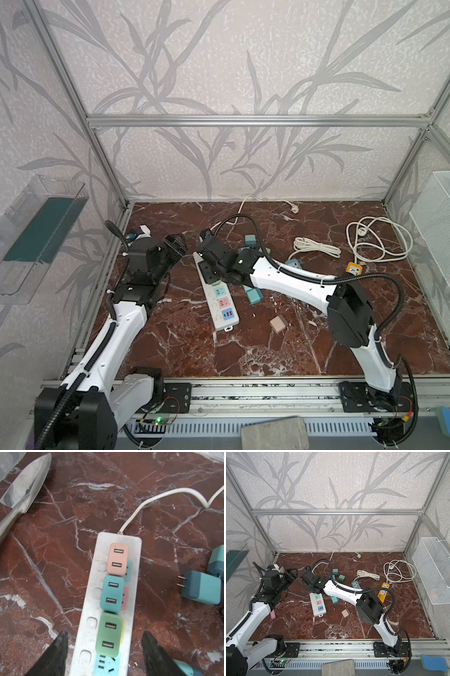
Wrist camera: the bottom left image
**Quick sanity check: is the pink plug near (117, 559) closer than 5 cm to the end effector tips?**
No.

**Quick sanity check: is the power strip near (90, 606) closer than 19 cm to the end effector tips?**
Yes.

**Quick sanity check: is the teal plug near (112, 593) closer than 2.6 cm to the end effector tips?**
No.

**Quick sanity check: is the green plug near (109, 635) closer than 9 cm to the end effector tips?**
Yes.

